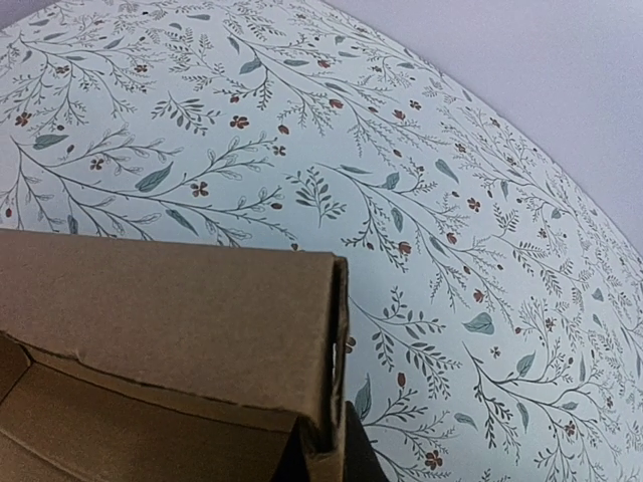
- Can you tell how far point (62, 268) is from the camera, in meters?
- about 0.076 metres
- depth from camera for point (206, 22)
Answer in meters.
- about 0.349 metres
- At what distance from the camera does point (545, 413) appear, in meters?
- about 0.227 metres
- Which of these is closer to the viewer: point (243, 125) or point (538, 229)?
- point (243, 125)
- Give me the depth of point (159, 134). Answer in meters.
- about 0.248 metres
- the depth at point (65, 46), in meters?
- about 0.268 metres
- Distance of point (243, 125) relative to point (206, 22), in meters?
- about 0.198 metres
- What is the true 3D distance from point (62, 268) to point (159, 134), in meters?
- about 0.205 metres
